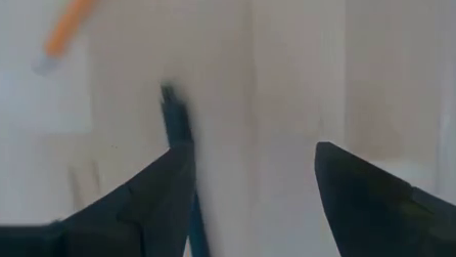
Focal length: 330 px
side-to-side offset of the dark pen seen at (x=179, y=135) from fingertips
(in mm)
36 left
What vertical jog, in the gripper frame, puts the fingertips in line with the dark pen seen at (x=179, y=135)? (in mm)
28 down
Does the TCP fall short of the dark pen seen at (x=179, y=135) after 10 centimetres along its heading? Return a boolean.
false
